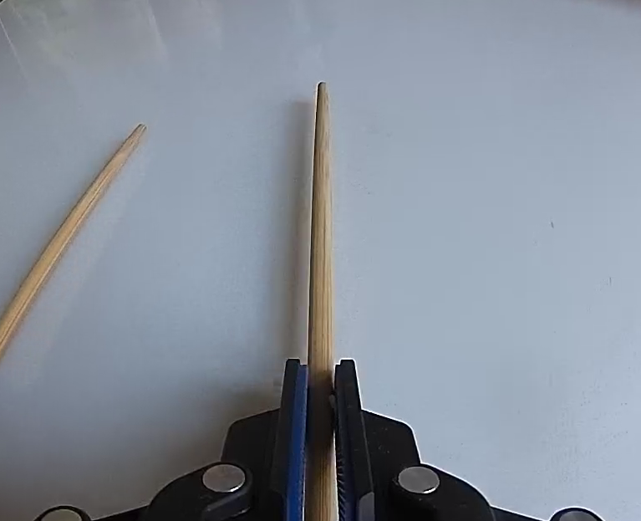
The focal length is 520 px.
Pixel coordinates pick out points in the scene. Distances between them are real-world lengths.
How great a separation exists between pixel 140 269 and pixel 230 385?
0.190 ft

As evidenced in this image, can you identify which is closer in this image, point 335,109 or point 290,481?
point 290,481

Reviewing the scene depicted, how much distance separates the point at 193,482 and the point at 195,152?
16.0 centimetres

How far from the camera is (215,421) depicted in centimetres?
13.6

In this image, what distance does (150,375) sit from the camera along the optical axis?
0.146 m

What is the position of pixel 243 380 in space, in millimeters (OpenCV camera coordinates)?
(-22, 34, 143)

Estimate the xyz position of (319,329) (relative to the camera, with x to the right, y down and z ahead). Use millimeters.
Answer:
(0, 19, 140)

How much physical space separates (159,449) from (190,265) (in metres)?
0.065

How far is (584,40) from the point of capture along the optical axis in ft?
0.796

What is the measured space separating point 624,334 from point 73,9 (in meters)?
0.450

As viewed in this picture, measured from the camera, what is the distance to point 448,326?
0.146 m

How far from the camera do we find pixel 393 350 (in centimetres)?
14.4

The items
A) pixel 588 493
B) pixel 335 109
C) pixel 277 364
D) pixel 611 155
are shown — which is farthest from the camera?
pixel 335 109

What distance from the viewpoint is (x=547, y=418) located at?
124 millimetres

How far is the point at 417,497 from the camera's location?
0.074 m

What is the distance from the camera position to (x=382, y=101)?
0.218m

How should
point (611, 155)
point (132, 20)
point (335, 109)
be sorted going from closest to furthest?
1. point (611, 155)
2. point (335, 109)
3. point (132, 20)

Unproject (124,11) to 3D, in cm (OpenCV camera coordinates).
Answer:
(-14.8, -18.9, 33.7)

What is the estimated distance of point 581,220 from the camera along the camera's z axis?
0.541 feet

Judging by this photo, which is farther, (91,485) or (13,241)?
(13,241)

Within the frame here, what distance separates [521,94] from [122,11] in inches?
11.58

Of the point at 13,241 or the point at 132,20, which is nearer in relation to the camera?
the point at 13,241
